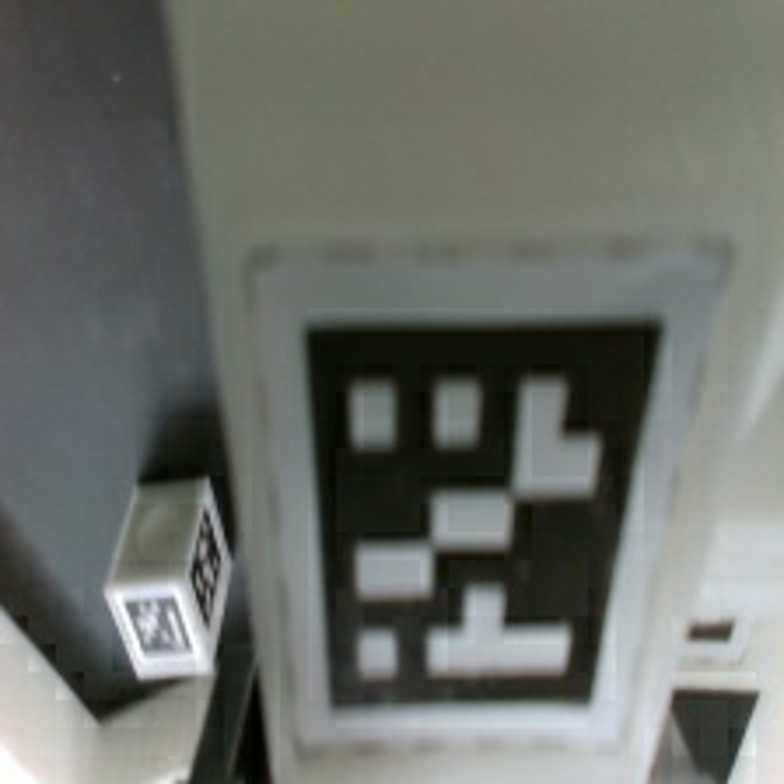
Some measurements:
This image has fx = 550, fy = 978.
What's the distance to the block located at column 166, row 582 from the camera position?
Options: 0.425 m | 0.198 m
0.198 m
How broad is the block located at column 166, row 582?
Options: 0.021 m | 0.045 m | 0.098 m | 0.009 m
0.045 m
